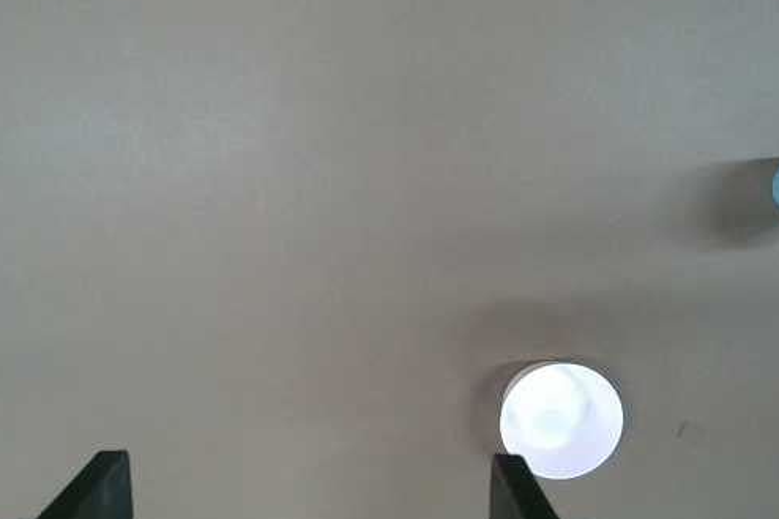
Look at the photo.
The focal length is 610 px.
Q: Is the measured width of the white cup below 29 centimeters? Yes or no?
A: Yes.
Q: Left or right: in which direction does the white cup need to move to be horizontally centred, with the camera kept still?
A: Left.
